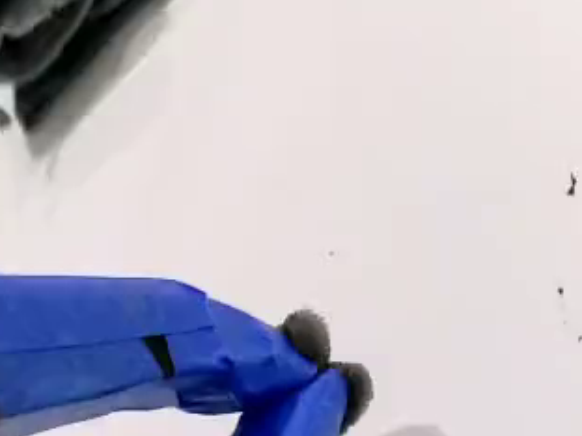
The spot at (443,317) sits 16.1 centimetres from the camera.
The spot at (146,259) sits 25.0 centimetres from the camera.
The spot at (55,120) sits 34.1 centimetres from the camera.
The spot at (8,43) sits 32.9 centimetres from the camera.
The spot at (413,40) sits 19.9 centimetres from the camera.
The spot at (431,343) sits 16.1 centimetres from the camera.
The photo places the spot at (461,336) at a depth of 15.6 centimetres.
